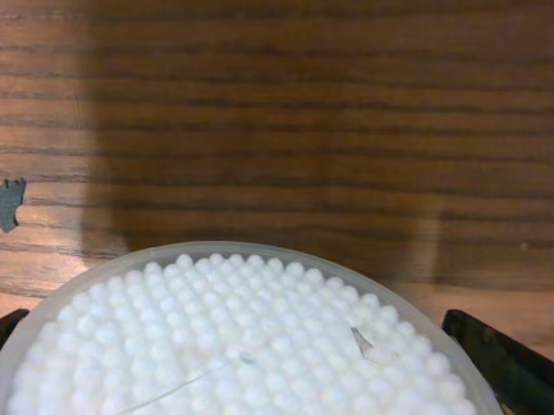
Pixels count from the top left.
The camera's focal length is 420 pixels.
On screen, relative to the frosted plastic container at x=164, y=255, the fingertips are lower.
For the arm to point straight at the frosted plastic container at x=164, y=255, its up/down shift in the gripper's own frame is 1.7 centimeters up.
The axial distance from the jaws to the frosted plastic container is 1.4 centimeters.
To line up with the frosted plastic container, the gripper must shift left.
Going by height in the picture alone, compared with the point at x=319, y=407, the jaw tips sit higher.
